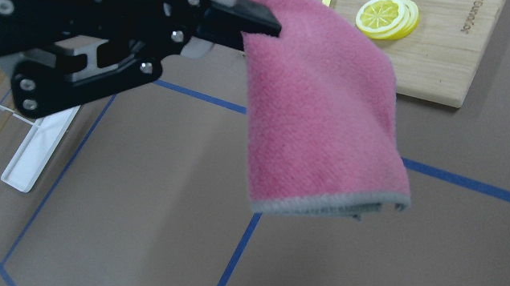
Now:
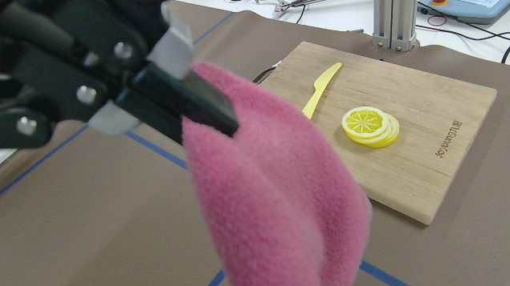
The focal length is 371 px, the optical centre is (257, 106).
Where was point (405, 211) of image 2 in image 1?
[434, 98]
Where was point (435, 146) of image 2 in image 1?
[460, 21]
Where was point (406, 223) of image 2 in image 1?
[436, 111]
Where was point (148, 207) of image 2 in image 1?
[193, 147]
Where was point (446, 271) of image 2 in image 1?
[480, 149]
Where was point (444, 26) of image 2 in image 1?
out of view
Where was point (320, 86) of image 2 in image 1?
out of view
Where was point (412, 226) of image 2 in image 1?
[442, 112]
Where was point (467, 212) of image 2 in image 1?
[500, 85]
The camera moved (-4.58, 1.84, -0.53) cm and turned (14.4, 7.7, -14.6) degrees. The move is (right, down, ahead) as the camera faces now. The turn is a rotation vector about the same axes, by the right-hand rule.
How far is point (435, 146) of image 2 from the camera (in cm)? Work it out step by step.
Same point in image 1: (460, 21)
Lens distortion: small
Without the rotation = (460, 21) rotated by (-14.4, -7.7, 14.6) degrees = (400, 161)
Parallax in x = 400 - 435 = -35 px
Pixels from centre = 400 - 257 = 143 px
Depth = (focal length * move right - pixels from centre * move ahead) / parallax = (371 * (-4.58) - 143 * (-0.53)) / (-35) = (-1699.18 - (-75.79)) / (-35) = -1623.39 / (-35) = 46.4 cm
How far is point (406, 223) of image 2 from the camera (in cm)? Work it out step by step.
Same point in image 1: (436, 111)
Lens distortion: small
Without the rotation = (436, 111) rotated by (-14.4, -7.7, 14.6) degrees = (367, 242)
Parallax in x = 367 - 406 = -39 px
Pixels from centre = 367 - 257 = 110 px
Depth = (focal length * move right - pixels from centre * move ahead) / parallax = (371 * (-4.58) - 110 * (-0.53)) / (-39) = (-1699.18 - (-58.3)) / (-39) = -1640.88 / (-39) = 42.1 cm
